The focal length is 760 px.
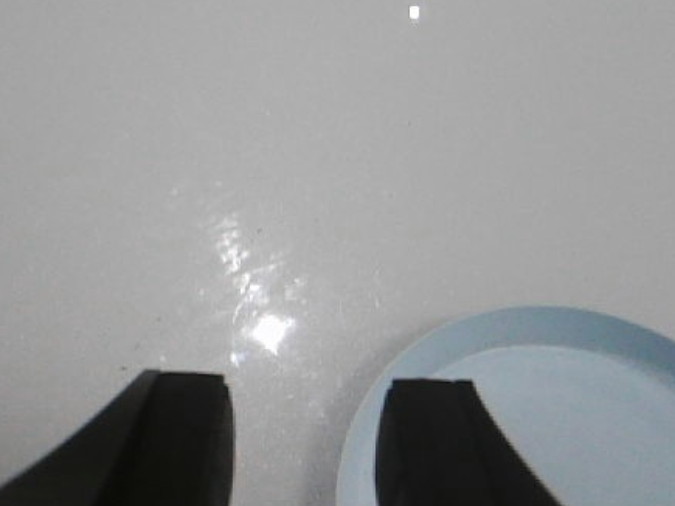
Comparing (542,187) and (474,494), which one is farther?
(542,187)

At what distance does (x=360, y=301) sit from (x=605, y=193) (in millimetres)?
148

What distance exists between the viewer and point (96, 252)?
15.24 inches

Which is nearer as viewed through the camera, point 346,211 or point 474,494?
point 474,494

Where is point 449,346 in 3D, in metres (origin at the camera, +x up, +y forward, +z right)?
(-0.043, 0.350, 0.051)

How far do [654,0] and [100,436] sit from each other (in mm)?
512

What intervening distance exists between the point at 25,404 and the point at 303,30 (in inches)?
11.36

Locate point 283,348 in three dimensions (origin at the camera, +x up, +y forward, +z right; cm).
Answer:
(-4.5, 35.4, -2.5)

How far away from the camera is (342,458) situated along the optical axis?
322 millimetres

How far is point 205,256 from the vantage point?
1.263 ft

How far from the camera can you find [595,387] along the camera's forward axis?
1.127 feet

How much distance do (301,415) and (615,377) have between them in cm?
14.1

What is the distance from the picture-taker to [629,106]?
449mm

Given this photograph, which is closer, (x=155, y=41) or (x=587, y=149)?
(x=587, y=149)

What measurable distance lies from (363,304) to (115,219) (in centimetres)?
14.1

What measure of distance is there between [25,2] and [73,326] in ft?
0.883

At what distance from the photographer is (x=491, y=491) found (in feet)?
0.295

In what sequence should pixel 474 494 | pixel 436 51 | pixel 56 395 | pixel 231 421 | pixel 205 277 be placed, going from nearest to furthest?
pixel 474 494 → pixel 231 421 → pixel 56 395 → pixel 205 277 → pixel 436 51

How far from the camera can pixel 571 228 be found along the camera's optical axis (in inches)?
15.61

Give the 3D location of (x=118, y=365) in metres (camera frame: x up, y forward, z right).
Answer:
(-0.052, 0.348, -0.101)

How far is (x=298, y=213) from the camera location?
0.402 m

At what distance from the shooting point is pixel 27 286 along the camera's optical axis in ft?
1.228

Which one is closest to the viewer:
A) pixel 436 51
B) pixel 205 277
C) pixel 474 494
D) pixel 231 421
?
pixel 474 494
